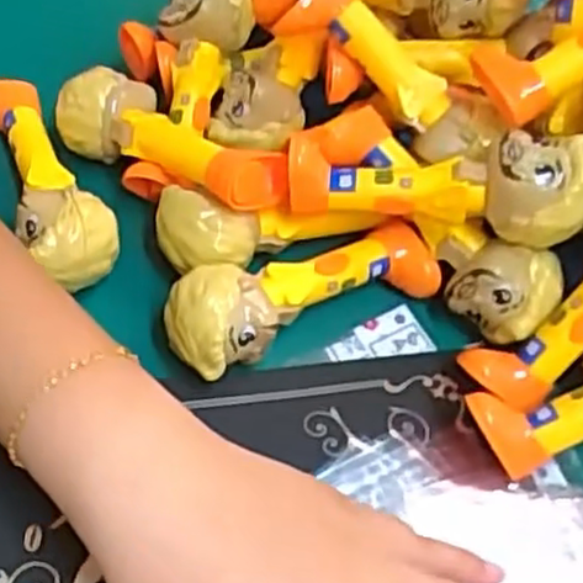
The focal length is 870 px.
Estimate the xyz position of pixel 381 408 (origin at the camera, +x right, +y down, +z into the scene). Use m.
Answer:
(0.037, 0.051, 0.382)

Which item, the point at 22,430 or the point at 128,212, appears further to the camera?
the point at 128,212

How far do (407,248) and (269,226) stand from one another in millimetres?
65

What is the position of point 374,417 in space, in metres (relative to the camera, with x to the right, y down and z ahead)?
(0.034, 0.054, 0.379)

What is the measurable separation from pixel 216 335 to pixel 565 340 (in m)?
0.14

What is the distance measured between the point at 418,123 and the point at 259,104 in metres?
0.07

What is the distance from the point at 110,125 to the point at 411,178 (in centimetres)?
14.1

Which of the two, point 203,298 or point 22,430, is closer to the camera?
point 22,430

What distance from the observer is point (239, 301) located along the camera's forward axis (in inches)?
14.02

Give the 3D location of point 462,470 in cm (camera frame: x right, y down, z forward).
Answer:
(6.9, 7.4, 36.9)

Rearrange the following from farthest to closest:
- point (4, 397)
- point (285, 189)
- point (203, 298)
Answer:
point (285, 189), point (203, 298), point (4, 397)

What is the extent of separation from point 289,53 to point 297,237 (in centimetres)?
8.8

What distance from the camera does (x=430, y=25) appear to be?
0.42 metres

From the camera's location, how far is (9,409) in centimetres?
27.2

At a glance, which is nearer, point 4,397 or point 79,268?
point 4,397

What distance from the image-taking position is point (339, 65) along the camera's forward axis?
41.0cm

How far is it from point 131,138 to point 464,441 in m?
0.20

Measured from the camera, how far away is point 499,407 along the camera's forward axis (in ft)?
1.19

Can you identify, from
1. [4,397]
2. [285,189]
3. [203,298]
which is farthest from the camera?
[285,189]

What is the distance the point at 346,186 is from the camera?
384 millimetres

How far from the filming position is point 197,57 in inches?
17.08

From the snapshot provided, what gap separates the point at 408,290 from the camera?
415 mm

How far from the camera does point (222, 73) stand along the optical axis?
44.2cm
